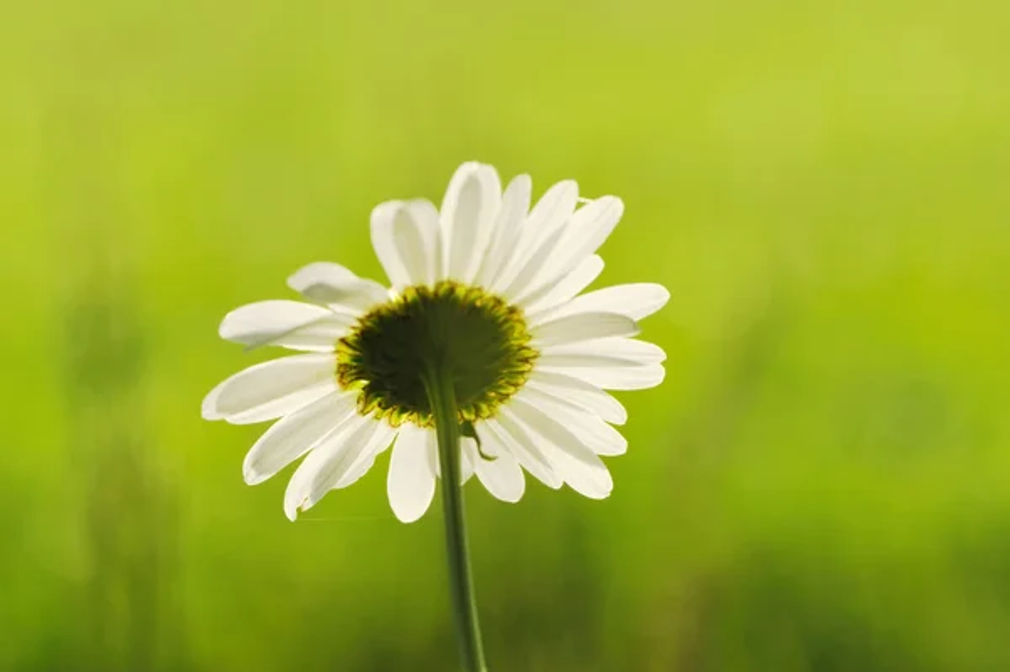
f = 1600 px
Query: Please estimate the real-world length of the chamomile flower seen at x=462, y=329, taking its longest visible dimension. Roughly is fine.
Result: 4 cm
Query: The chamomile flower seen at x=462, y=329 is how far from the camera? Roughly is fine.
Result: 14 cm
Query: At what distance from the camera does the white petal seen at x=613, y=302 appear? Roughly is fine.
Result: 14 cm
